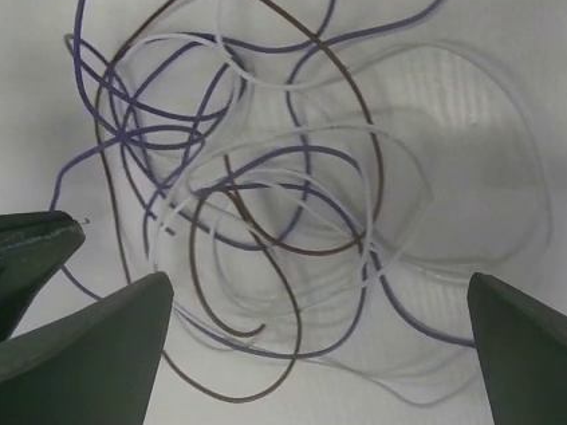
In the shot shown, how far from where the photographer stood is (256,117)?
207 millimetres

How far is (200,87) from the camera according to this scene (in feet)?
0.706

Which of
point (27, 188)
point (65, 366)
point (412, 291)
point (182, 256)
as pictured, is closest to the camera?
point (65, 366)

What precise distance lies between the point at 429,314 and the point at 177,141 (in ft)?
0.404

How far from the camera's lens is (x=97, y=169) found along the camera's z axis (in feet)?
0.808

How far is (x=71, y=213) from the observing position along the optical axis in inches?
10.15

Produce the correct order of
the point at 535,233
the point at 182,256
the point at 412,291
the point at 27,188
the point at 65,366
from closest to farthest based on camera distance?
the point at 65,366 → the point at 535,233 → the point at 412,291 → the point at 182,256 → the point at 27,188

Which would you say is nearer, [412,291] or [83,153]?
[412,291]

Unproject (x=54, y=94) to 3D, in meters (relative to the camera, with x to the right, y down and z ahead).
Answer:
(-0.103, -0.053, 0.247)

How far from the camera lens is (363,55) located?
0.185 meters

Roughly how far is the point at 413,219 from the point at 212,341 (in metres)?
0.109

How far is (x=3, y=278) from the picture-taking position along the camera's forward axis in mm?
192

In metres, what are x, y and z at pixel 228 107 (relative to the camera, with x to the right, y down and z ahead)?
(-0.021, -0.041, 0.211)

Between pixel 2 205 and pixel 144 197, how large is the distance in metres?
0.089

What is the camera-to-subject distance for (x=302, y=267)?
0.697 feet

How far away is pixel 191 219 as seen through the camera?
230 millimetres

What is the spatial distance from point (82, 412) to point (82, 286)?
176 millimetres

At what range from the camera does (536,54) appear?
16.2 centimetres

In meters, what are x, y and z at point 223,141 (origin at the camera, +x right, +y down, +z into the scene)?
(-0.024, -0.029, 0.216)

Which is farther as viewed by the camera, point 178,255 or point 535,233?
point 178,255

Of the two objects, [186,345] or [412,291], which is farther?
[186,345]

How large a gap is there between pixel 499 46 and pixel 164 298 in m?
0.129

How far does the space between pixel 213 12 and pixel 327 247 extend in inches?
3.93
